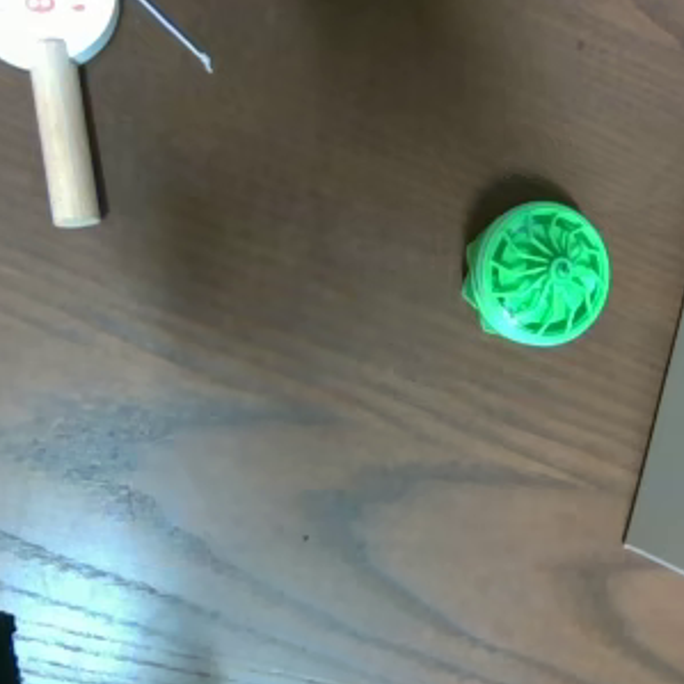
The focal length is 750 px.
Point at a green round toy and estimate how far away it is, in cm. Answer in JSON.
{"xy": [536, 284], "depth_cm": 26.4}
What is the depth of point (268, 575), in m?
0.277
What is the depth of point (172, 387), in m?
0.266
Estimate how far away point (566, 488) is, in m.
0.300
